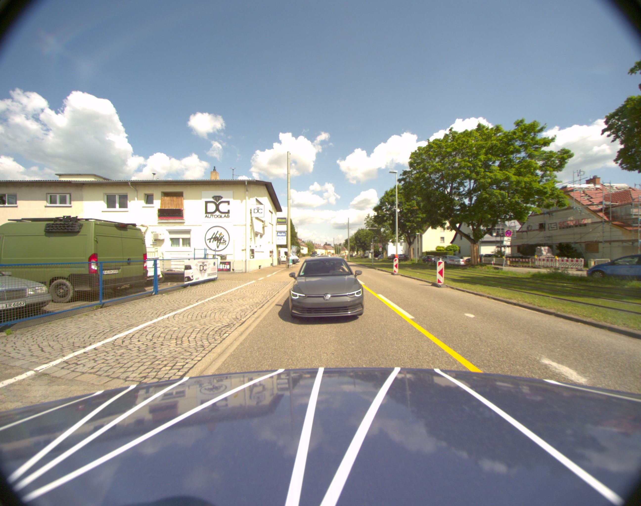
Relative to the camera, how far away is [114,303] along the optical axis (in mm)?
6733

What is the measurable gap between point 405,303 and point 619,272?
13360mm

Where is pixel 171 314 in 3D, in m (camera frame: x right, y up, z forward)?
(-4.08, -1.59, 6.10)

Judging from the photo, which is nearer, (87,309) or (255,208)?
(87,309)

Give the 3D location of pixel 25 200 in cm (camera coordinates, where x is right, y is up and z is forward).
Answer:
(-2360, 441, 1794)

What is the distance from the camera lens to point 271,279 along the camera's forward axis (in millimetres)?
14566

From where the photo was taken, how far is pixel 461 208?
2483cm

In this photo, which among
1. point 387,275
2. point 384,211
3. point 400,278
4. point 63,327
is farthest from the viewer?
point 384,211

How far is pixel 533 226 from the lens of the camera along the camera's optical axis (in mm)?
31085

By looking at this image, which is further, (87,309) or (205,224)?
(205,224)

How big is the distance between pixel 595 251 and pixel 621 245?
89.6 inches

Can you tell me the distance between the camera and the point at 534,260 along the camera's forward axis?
2442 cm

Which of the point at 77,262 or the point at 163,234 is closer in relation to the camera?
the point at 77,262

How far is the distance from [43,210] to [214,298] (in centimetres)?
2129

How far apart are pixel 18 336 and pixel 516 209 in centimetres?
3162

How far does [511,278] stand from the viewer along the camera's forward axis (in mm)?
14594

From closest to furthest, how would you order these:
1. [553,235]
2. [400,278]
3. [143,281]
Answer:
1. [143,281]
2. [400,278]
3. [553,235]

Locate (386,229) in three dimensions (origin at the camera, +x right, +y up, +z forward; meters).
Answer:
(15.17, 5.96, 52.37)

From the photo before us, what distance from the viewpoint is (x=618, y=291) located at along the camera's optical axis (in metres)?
9.71

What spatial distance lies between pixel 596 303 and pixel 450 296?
14.5 ft

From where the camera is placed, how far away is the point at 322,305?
4.66m

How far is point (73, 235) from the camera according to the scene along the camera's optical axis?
6550 mm

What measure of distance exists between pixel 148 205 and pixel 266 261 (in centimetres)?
1067
